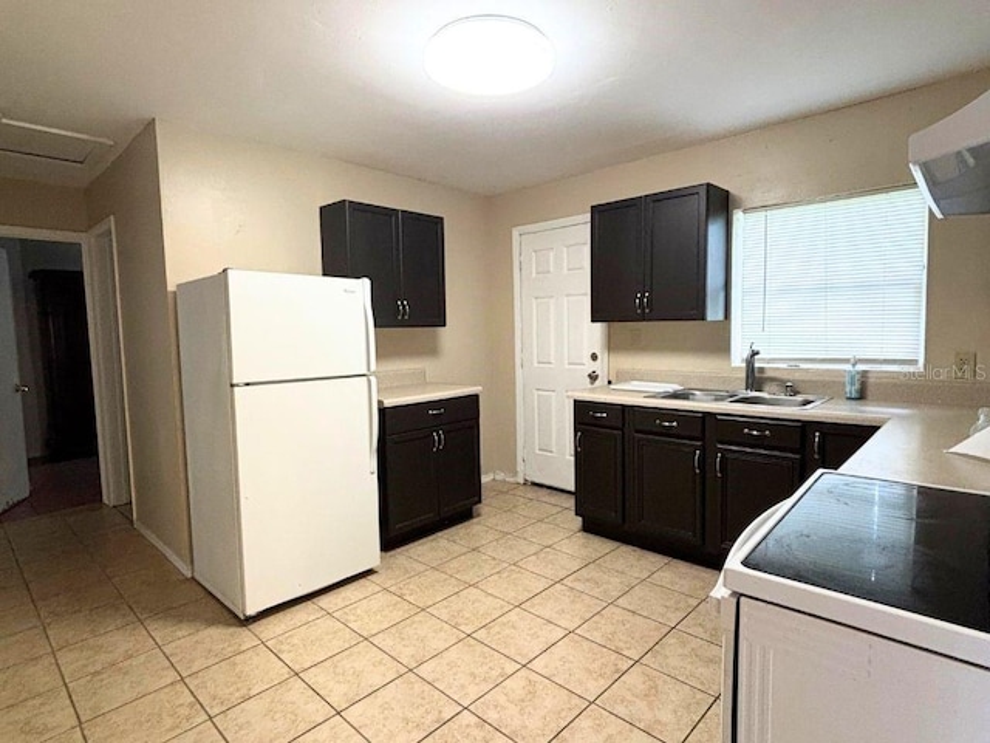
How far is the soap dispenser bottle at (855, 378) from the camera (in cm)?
282.4
